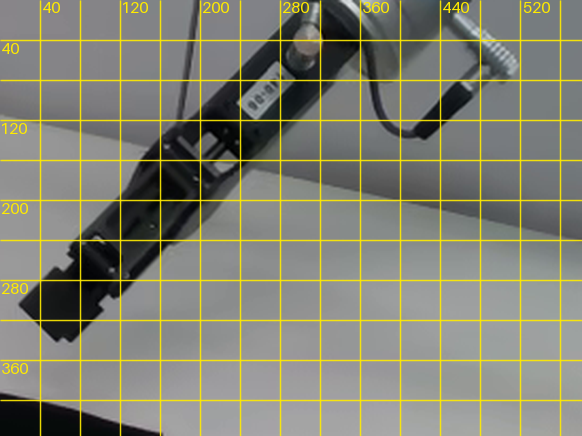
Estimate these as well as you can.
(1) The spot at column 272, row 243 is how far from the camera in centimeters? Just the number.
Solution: 70.1
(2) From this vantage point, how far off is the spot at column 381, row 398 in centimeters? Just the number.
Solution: 54.8
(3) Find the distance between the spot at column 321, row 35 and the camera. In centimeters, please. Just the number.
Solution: 45.4
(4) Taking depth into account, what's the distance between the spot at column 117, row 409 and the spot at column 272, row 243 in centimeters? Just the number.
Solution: 21.6
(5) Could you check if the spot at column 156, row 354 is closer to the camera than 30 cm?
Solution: no
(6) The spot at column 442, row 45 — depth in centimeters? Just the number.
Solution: 80.4
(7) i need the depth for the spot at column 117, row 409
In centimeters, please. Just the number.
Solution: 50.1
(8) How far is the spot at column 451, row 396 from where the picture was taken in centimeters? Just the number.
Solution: 56.1
